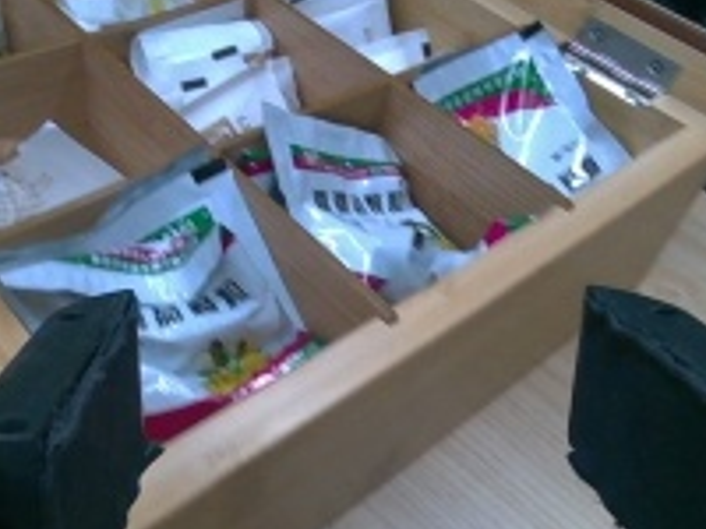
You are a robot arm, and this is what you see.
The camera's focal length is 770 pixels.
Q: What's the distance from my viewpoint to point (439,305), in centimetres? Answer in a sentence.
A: The estimated depth of point (439,305) from the camera is 18.3 cm.
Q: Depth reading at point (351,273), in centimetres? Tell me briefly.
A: The depth of point (351,273) is 18.4 cm.
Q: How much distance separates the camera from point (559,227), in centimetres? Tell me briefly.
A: The picture puts point (559,227) at a depth of 20.9 cm.
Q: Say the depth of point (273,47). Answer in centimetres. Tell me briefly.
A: Point (273,47) has a depth from the camera of 27.7 cm.
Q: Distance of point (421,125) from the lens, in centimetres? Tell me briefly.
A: Along the camera's viewing axis, point (421,125) is 24.3 cm out.
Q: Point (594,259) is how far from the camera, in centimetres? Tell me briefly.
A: From the lens, point (594,259) is about 23.5 cm away.
